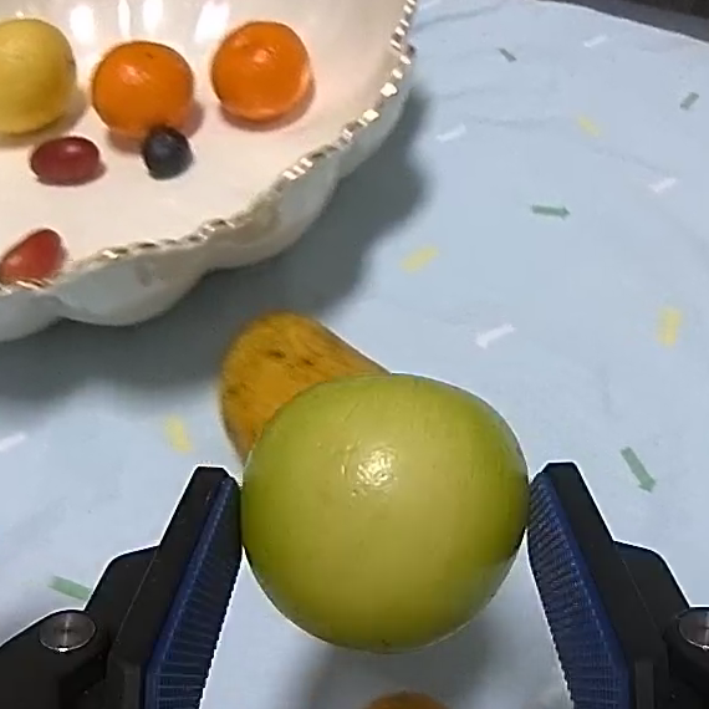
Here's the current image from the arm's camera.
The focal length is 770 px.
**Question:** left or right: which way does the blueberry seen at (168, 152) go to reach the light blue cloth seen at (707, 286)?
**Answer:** right

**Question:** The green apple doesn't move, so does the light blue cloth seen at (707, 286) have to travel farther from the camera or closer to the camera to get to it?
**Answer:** closer

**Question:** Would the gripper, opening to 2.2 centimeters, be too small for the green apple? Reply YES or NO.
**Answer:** YES

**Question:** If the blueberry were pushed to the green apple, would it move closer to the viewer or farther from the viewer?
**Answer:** closer

